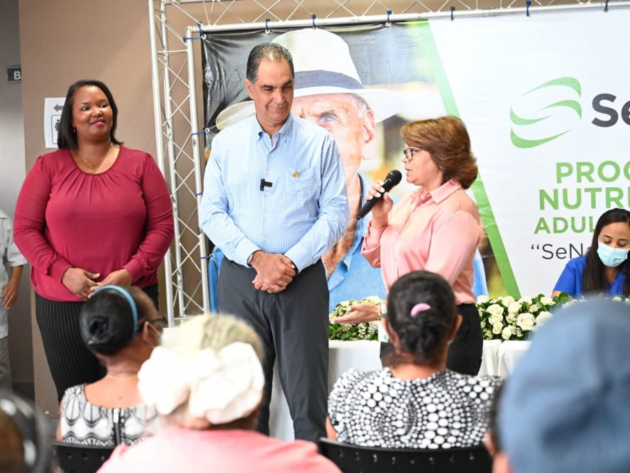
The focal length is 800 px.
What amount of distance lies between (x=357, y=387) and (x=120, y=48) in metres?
4.27

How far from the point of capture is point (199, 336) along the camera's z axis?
1.57m

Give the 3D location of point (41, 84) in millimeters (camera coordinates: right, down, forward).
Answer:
(-1944, -1076, 5703)

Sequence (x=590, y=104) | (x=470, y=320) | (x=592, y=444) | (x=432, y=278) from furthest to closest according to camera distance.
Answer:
(x=590, y=104)
(x=470, y=320)
(x=432, y=278)
(x=592, y=444)

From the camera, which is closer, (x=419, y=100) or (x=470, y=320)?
(x=470, y=320)

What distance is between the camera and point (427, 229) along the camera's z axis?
303 centimetres

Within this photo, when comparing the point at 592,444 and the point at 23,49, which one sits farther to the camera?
the point at 23,49

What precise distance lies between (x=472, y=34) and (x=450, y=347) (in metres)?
2.85

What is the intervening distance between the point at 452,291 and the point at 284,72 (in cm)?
142

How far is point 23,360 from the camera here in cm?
722

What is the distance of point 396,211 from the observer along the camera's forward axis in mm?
3417

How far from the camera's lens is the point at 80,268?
128 inches

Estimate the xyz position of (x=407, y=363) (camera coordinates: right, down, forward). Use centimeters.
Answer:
(24, 33, 207)

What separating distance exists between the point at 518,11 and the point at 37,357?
4.04 metres

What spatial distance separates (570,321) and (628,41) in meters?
4.81

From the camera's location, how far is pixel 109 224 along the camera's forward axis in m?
3.27

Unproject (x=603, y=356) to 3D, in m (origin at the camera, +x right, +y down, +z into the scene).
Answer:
(0.24, 0.10, 0.66)

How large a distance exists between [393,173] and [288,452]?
1942mm

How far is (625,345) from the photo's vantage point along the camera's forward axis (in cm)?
66

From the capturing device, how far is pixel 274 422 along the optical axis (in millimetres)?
3425

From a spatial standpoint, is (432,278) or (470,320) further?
(470,320)

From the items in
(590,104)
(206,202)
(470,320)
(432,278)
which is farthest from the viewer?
(590,104)

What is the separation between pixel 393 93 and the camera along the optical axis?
5264 millimetres
